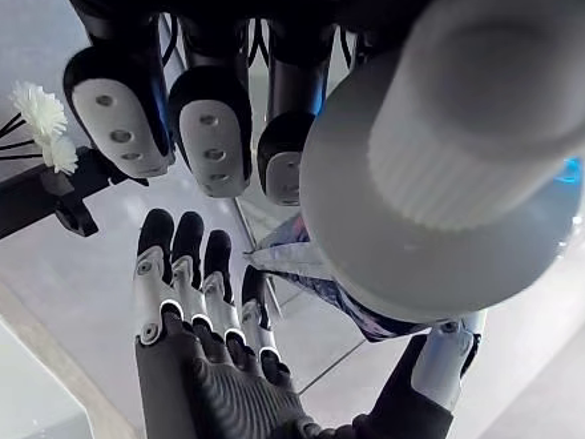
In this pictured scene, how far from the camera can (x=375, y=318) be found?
139 mm

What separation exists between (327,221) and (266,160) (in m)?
0.049

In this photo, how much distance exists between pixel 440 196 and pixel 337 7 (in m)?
0.034

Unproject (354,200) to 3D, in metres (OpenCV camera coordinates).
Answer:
(0.011, -0.004, 0.071)

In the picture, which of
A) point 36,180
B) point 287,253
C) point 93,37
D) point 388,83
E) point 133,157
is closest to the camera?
point 388,83

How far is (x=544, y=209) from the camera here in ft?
0.199

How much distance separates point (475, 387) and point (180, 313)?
1.023 metres

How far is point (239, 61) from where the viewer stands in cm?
9.9

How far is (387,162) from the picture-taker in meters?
0.062

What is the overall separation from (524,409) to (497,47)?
4.312 feet

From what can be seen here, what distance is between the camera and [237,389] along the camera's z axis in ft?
0.502

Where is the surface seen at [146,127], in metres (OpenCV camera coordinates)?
(-0.037, -0.024, 0.102)

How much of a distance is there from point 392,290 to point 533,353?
4.205ft

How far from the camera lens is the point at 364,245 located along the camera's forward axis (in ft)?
0.236

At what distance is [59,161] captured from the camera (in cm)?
35.5

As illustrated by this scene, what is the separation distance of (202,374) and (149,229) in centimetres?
9.2

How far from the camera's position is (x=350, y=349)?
782mm

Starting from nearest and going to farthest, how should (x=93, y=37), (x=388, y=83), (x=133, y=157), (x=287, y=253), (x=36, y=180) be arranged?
1. (x=388, y=83)
2. (x=93, y=37)
3. (x=133, y=157)
4. (x=287, y=253)
5. (x=36, y=180)

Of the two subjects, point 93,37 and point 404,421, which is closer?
point 93,37

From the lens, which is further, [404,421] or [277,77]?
[404,421]

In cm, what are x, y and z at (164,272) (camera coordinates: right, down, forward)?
(-6.0, 2.4, 19.0)

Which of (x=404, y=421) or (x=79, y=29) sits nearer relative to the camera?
(x=404, y=421)

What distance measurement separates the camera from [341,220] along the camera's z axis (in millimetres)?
74
